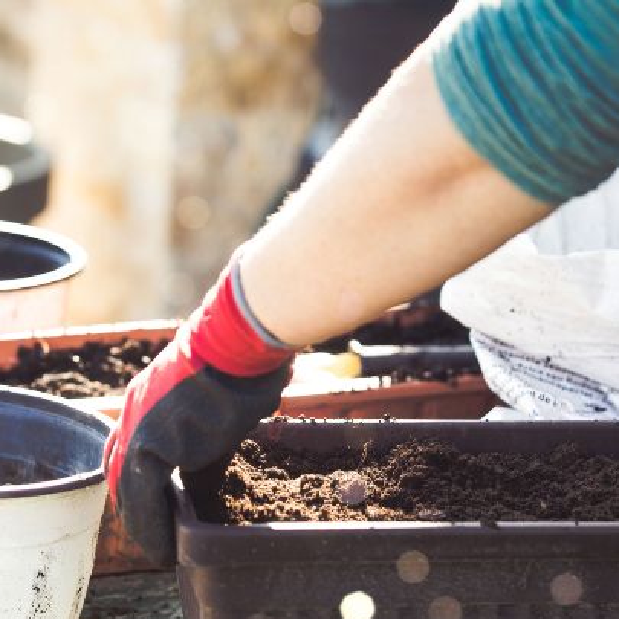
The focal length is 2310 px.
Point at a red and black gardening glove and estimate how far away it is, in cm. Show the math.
Location: (191, 408)
Endpoints: (124, 528), (237, 259)
Apparent size = √((237 - 124)² + (528 - 259)²) = 292 px
Physical size ≈ 15.9 cm
Depth = focal length × physical size / apparent size = 2310 × 15.9 / 292 = 125.8 cm
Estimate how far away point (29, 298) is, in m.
1.808
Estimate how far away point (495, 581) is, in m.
1.251
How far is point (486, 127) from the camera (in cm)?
114.1
